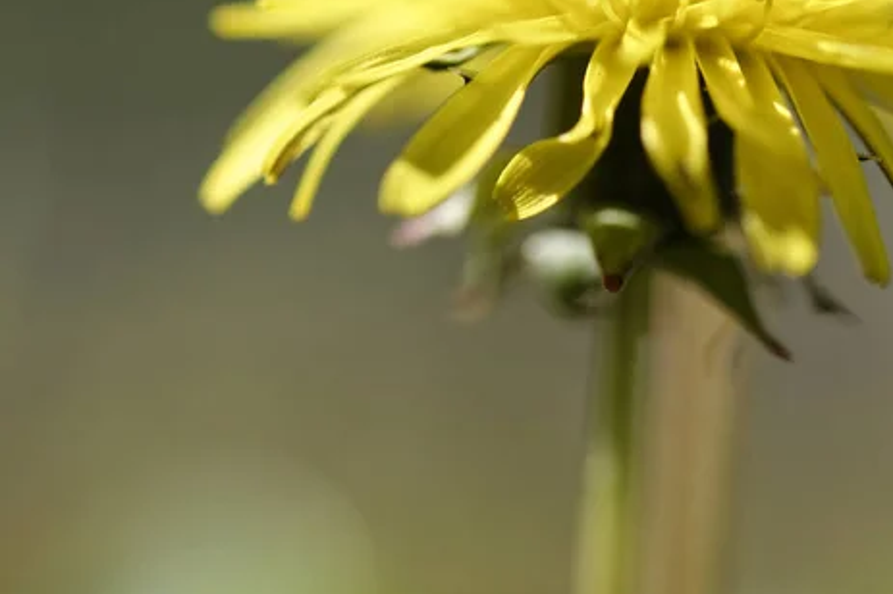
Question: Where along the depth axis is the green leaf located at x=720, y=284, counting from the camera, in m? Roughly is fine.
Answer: 0.08 m

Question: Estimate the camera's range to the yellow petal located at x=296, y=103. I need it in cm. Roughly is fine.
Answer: 9 cm

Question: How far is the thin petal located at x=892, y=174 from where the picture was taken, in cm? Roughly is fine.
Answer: 8 cm

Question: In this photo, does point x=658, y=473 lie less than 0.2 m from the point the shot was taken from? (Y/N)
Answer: Y

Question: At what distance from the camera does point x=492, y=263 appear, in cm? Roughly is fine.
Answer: 9 cm

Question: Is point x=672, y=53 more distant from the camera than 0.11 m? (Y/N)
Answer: N

